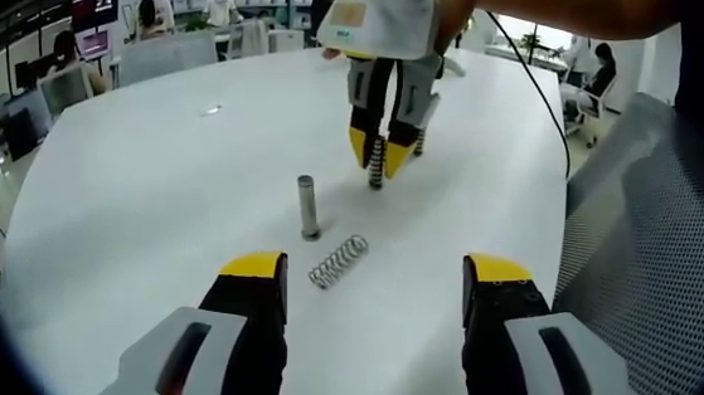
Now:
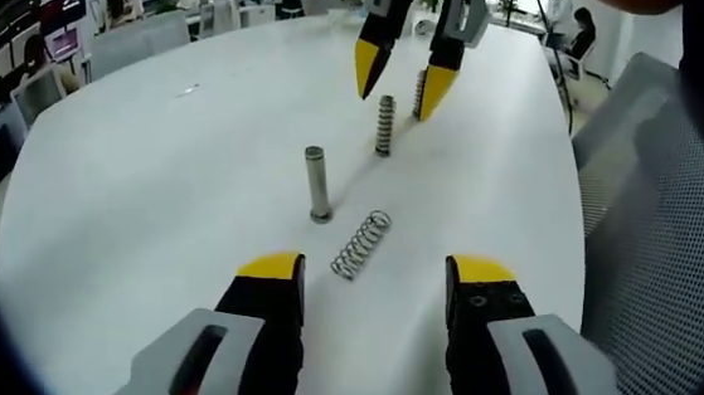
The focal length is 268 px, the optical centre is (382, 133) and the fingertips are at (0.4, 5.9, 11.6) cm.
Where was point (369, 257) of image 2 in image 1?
[344, 272]
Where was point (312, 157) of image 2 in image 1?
[304, 184]
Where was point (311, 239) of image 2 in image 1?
[299, 252]
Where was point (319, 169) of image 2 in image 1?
[309, 195]
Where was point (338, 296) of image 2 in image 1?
[314, 303]
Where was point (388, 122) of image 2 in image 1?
[380, 160]
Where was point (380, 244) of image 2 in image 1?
[357, 263]
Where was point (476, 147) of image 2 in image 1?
[465, 184]
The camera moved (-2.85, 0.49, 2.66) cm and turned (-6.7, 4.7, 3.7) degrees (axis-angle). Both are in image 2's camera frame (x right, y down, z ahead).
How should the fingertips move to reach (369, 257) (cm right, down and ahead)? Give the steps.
In image 1: (344, 272)
Lens distortion: too large to triangulate
Estimated depth ≈ 15.6 cm
Right of the camera ≈ -0.8 cm
Down from the camera ≈ 7.8 cm
From the fingertips = (right, down, depth) - fingertips = (-0.8, 7.8, 15.6) - (0.4, 5.9, 11.6) = (-1.2, 1.9, 4.0) cm
Between the fingers? no
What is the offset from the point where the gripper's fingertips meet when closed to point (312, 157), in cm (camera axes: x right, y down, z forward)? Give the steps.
In image 1: (304, 184)
Lens distortion: too large to triangulate
Estimated depth ≈ 15.1 cm
Right of the camera = (x - centre x) · depth / focal length = (312 - 382) · 15.1 / 268 = -3.9 cm
Down from the camera = (y - centre y) · depth / focal length = (157 - 133) · 15.1 / 268 = 1.4 cm
From the fingertips = (right, down, depth) - fingertips = (-3.9, 1.4, 15.1) - (0.4, 5.9, 11.6) = (-4.3, -4.5, 3.5) cm
Between the fingers? no
